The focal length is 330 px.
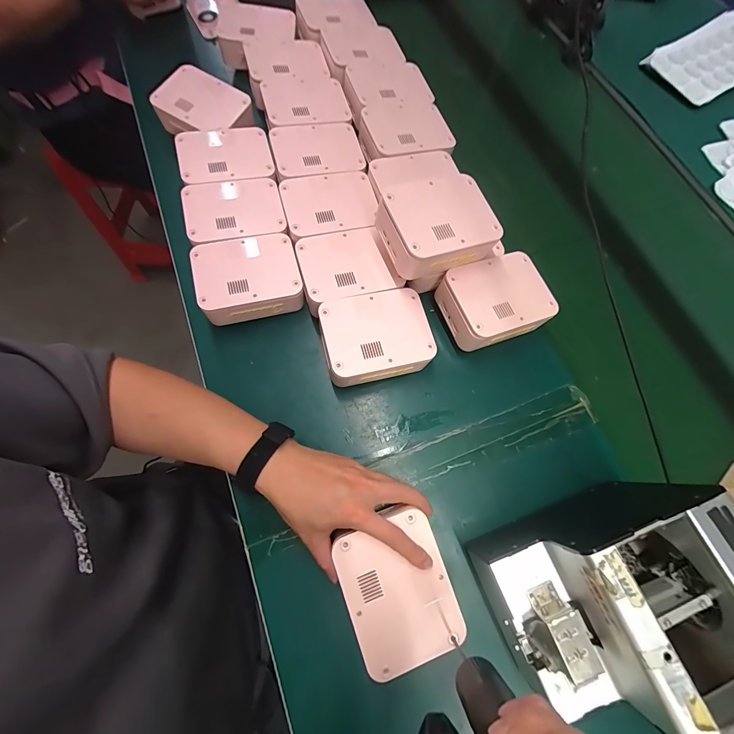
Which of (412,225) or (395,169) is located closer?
(412,225)

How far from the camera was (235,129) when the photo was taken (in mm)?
497

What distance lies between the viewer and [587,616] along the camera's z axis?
28.2 centimetres

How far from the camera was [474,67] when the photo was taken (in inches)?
30.20

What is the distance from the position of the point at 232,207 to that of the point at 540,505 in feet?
1.759

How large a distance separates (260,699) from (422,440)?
411 millimetres

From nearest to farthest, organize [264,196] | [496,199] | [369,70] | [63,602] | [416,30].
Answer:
[63,602]
[264,196]
[369,70]
[416,30]
[496,199]

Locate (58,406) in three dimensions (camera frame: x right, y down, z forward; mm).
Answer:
(-258, 33, 278)

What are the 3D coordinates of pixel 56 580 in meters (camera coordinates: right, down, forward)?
(-0.183, 0.126, 0.196)

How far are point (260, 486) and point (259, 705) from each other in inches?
14.35

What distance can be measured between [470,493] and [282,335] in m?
0.307

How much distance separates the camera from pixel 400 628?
306mm

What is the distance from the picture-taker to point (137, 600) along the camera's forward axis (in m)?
0.255

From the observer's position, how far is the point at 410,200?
37.2 cm

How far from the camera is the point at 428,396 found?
424 mm

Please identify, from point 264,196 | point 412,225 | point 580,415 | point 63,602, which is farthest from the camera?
point 264,196

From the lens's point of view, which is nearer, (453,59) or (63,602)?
(63,602)

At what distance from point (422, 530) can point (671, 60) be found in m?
0.947

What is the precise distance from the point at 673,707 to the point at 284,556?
32.7cm

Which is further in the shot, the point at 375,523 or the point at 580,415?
the point at 580,415

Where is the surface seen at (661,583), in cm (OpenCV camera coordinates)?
(23.6, 17.4, 26.7)

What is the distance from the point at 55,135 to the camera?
0.686 meters

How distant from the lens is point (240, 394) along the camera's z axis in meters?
0.414
